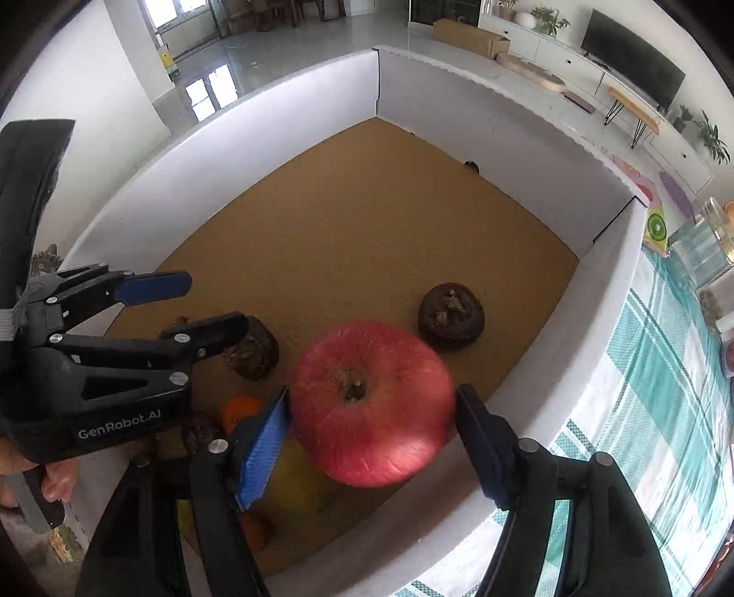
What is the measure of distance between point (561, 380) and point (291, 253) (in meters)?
0.196

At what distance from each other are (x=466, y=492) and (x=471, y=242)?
18.0cm

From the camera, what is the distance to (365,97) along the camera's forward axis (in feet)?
0.769

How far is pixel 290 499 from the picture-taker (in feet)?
0.410

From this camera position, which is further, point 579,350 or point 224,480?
point 579,350

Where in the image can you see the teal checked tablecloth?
(664, 391)

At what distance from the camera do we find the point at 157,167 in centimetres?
14.3

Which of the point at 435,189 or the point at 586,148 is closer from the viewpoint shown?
the point at 586,148

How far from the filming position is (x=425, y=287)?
0.650ft

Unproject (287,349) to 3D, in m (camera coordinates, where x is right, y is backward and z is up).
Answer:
(-0.057, -0.186, -0.023)

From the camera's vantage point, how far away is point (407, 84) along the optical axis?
20.7 cm

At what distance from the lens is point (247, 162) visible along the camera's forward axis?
209 millimetres

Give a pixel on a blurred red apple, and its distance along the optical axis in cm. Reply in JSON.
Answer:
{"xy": [371, 404], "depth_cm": 8.9}

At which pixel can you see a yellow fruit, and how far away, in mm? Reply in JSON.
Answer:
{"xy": [298, 481], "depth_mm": 129}

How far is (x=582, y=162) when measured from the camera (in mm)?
143

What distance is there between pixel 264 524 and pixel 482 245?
0.264m

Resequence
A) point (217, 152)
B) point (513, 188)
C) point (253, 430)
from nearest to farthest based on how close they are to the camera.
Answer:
point (253, 430) → point (217, 152) → point (513, 188)

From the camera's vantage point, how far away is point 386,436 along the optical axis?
0.083 metres

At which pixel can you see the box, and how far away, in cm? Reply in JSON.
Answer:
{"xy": [275, 115], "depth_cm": 18.7}

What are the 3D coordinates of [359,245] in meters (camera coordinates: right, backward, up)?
(-0.009, -0.210, 0.053)

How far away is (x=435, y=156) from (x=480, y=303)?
161mm
